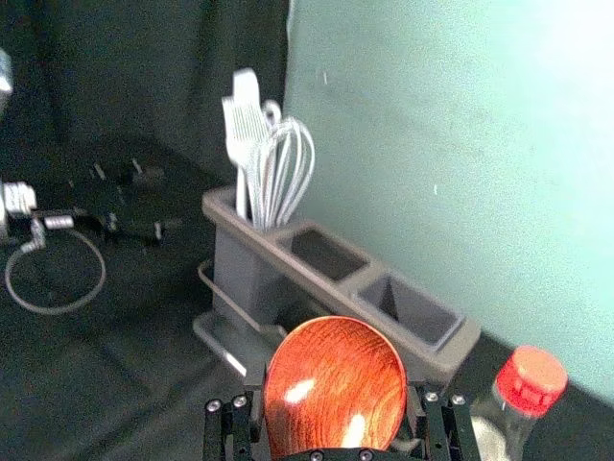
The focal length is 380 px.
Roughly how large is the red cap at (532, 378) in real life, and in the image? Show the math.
Physical span ≈ 3.9 cm
Opposite edges: (512, 406), (550, 354)
Apparent span = √((550 - 512)² + (406 - 354)²) = 64 px
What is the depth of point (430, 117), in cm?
74.2
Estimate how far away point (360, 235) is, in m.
0.937
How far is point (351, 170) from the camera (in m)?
0.892
